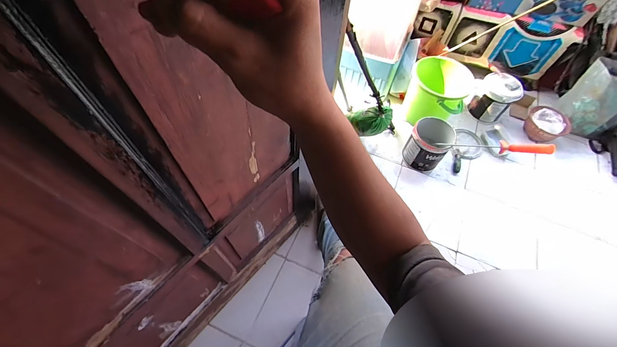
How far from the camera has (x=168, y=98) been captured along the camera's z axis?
0.315 metres

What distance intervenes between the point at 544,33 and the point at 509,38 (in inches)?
7.27

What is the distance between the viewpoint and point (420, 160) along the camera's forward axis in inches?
49.46

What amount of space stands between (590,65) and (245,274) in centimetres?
202.5

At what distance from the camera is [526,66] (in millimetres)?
1616

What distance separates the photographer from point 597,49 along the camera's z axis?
153.2 cm

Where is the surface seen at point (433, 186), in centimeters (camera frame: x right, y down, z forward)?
(57.5, 6.0, 131.3)

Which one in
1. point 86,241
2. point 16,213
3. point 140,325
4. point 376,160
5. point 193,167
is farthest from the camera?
point 376,160

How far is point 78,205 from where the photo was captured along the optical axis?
0.307 meters

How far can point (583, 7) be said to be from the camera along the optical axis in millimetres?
1468

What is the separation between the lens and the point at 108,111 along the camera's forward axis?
27.2 centimetres

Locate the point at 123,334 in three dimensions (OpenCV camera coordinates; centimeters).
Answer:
(-35.2, 30.7, 54.9)

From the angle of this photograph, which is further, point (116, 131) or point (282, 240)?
point (282, 240)

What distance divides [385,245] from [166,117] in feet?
0.904

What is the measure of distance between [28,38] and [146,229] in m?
0.290

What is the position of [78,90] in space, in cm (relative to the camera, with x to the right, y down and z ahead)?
(-18.8, -6.8, 23.8)

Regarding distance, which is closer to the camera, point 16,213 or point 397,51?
point 16,213

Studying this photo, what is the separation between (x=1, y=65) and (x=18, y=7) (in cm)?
3.8

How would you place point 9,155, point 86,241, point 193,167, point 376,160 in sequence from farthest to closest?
point 376,160, point 193,167, point 86,241, point 9,155

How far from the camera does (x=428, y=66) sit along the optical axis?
4.685 ft

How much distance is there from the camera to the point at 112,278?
0.419m

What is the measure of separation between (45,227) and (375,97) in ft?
3.269

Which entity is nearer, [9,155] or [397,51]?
[9,155]
